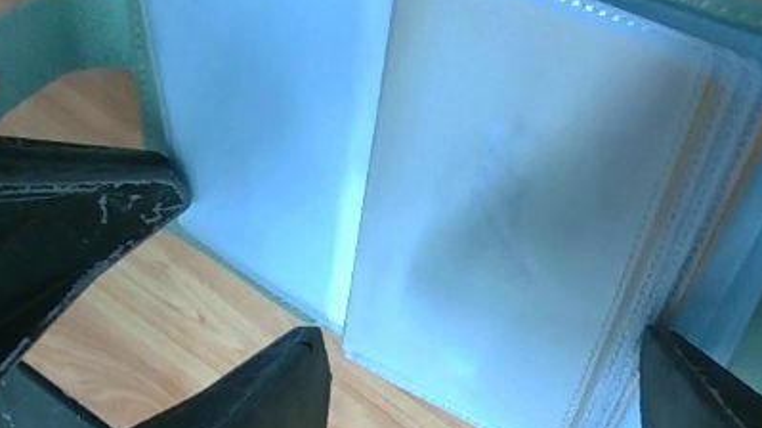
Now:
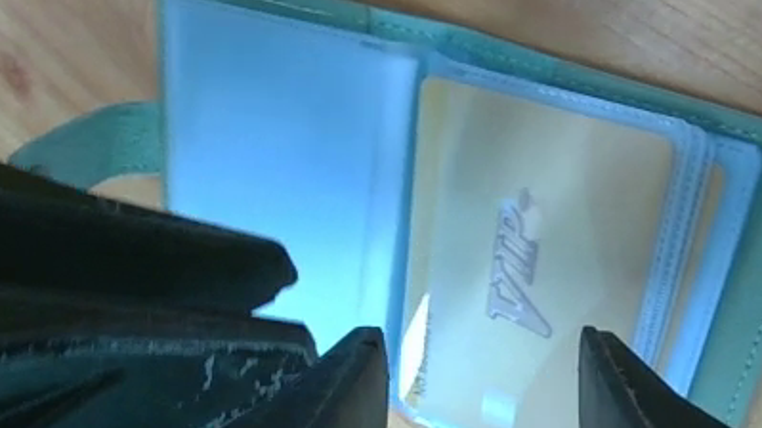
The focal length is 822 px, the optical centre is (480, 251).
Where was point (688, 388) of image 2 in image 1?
[735, 351]
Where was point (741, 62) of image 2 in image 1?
out of view
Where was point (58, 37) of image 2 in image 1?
out of view
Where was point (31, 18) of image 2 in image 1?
out of view
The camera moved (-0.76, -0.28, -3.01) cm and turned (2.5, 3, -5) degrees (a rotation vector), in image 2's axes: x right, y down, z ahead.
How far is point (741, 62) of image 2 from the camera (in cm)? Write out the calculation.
In image 1: out of view, so can't triangulate
Depth ≈ 15.2 cm
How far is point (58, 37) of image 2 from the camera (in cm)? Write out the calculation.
In image 1: out of view, so can't triangulate
Depth ≈ 23.9 cm
